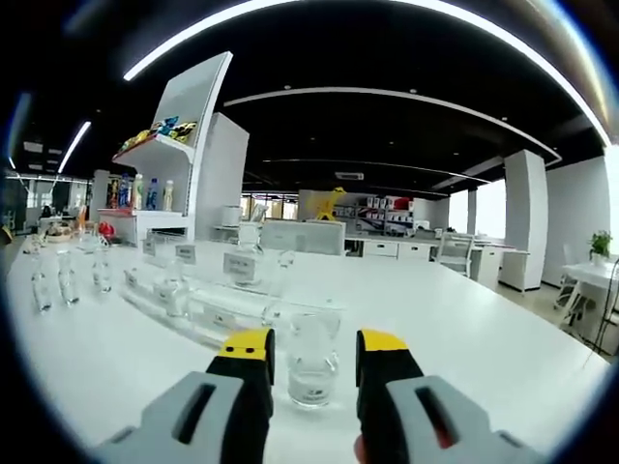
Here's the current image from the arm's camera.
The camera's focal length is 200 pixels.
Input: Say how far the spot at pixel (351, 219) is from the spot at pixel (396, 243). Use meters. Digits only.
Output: 3.43
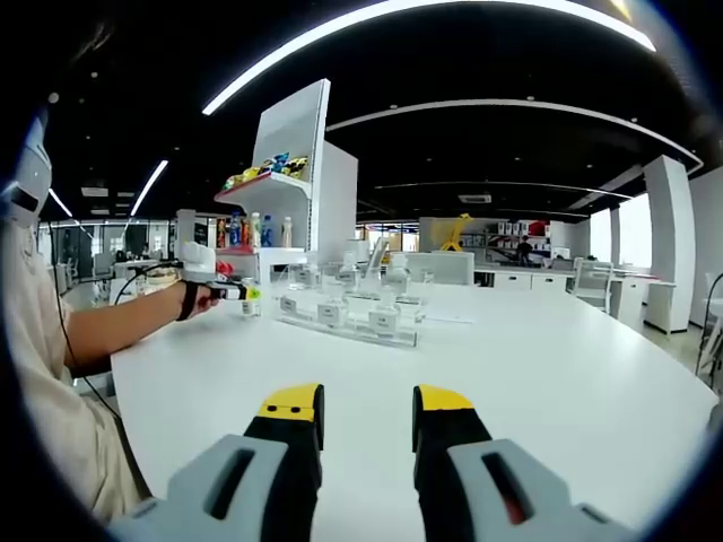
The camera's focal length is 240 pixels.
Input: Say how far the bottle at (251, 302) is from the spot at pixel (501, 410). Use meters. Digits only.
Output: 0.51
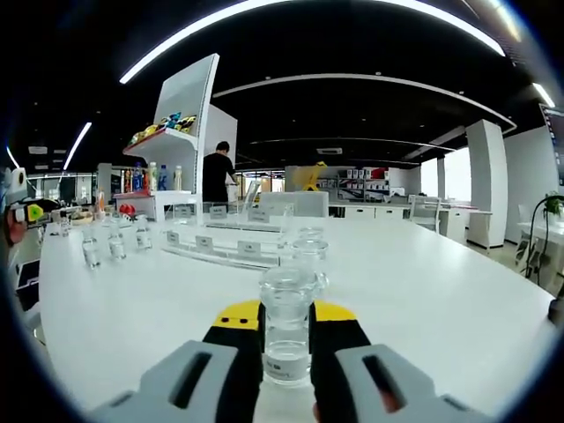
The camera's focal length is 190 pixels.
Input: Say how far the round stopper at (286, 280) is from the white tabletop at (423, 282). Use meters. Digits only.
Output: 0.28
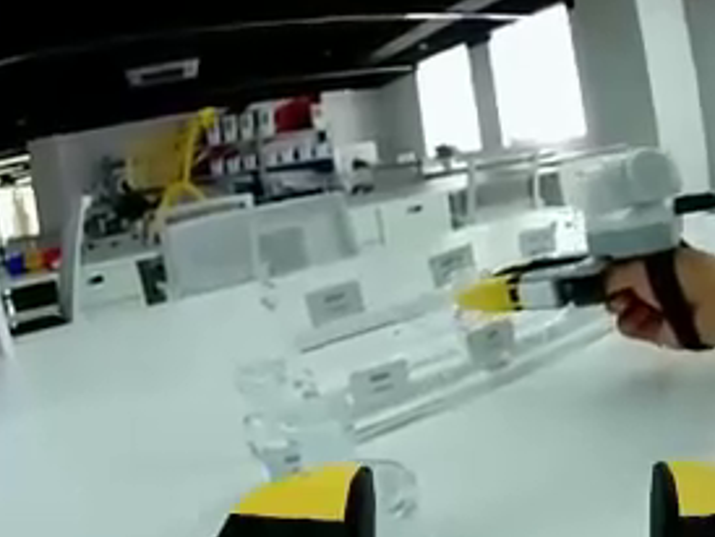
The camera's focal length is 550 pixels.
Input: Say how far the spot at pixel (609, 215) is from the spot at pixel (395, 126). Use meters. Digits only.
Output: 5.62
